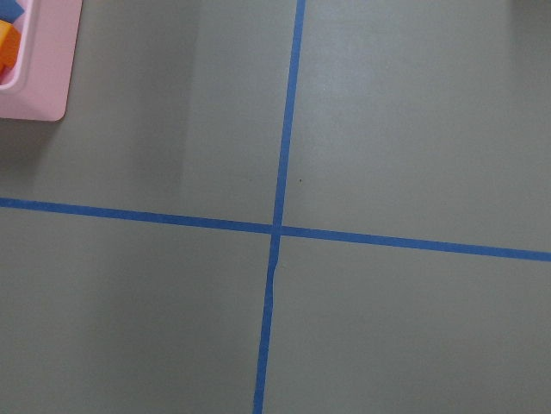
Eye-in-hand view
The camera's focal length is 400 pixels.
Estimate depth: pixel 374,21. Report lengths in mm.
approximately 470 mm

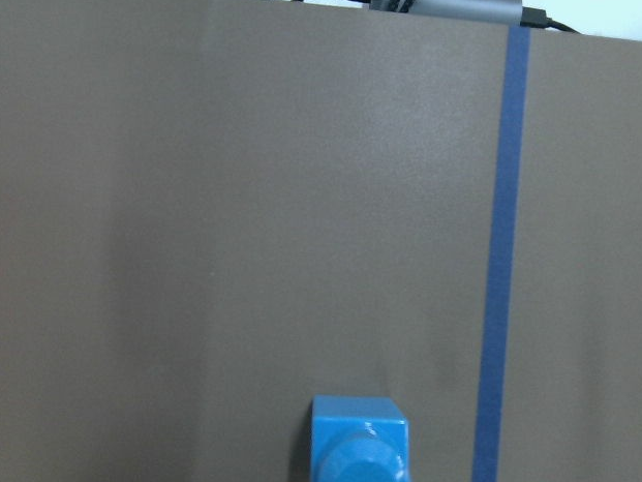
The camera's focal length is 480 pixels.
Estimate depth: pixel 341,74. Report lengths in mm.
approximately 212 mm

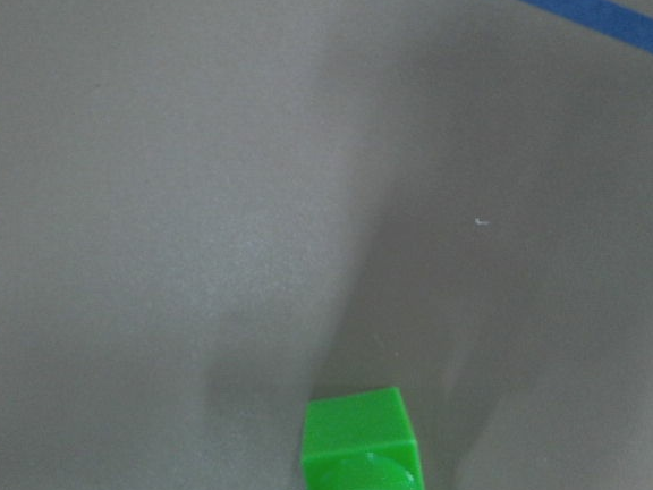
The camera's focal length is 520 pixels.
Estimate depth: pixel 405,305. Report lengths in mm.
approximately 176 mm

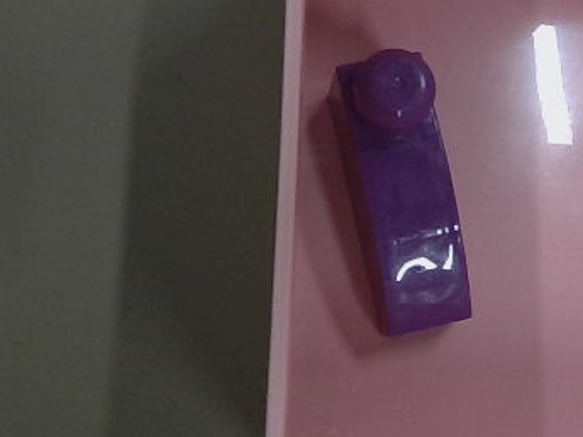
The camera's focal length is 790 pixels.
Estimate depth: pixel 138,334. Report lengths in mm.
approximately 293 mm

